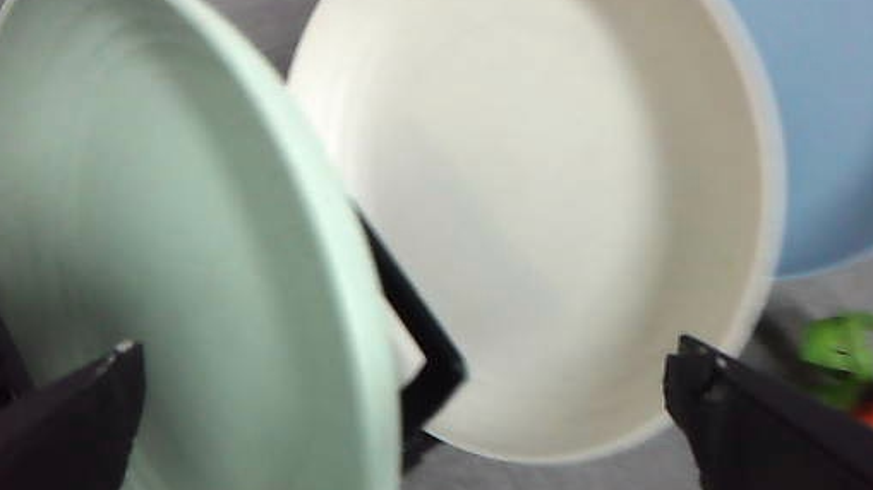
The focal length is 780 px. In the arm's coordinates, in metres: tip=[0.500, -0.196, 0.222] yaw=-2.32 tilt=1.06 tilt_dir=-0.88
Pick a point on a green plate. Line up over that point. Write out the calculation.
Green plate: pixel (163, 208)
Going straight down, the gripper lands at: (383, 425)
Error right in the image ≈ -0.056 m
Error up in the image ≈ 0.071 m
Image right, in the arm's axes = (cos(yaw), sin(yaw)) = (cos(-2.32), sin(-2.32)) = (-0.681, -0.732)
Image up, in the arm's axes = (-sin(yaw), cos(yaw)) = (0.732, -0.681)
Move = error right · image right + error up · image up = -0.056 · (-0.681, -0.732) + 0.071 · (0.732, -0.681) = (0.090, -0.007) m
New position = tip + move = (0.500, -0.196) + (0.090, -0.007) = (0.590, -0.203) m
Distance to move = √(0.090² + (-0.007)²) = 0.090 m
Already lined up (within 0.02 m)? 0.090 ≥ 0.02, so no
